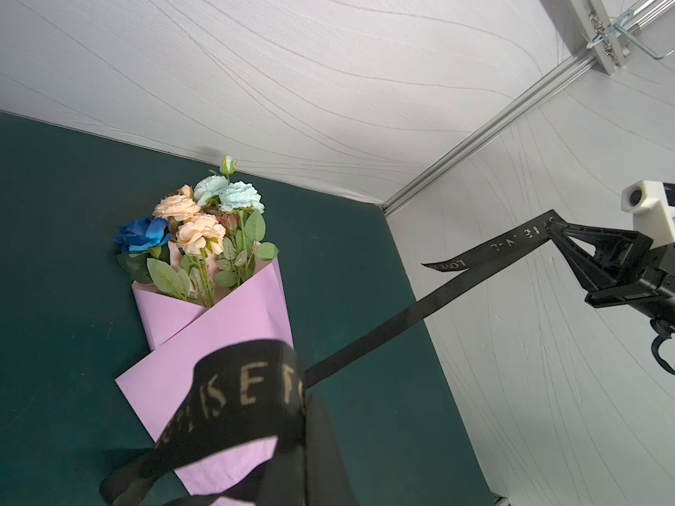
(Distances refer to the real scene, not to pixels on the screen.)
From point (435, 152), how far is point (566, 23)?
1.045ft

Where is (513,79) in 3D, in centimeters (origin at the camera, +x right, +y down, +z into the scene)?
(36.4, -34.3, 68.2)

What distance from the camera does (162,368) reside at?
38.9cm

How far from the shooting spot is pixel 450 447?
714mm

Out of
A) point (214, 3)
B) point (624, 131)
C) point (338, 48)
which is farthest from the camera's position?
point (624, 131)

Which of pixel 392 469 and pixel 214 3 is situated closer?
pixel 214 3

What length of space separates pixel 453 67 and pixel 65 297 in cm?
71.3

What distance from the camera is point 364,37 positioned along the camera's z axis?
0.485m

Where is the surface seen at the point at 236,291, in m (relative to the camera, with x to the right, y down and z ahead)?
(-0.158, 0.054, 0.472)

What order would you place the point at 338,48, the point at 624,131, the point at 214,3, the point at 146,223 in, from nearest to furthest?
1. the point at 214,3
2. the point at 146,223
3. the point at 338,48
4. the point at 624,131

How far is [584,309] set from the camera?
0.678 metres

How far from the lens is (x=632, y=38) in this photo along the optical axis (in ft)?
1.936

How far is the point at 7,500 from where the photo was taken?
273 mm

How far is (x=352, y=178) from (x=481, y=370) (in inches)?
21.08

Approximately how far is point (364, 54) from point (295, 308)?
432mm

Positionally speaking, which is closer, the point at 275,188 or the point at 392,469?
the point at 392,469

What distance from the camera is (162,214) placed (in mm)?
455

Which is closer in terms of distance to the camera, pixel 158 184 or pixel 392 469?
pixel 158 184

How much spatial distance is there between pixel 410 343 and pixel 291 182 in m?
0.461

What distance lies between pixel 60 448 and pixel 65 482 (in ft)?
0.101

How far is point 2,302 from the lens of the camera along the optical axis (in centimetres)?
32.1

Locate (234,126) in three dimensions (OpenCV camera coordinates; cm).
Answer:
(-19.4, -22.2, 56.0)

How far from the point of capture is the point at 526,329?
742 millimetres
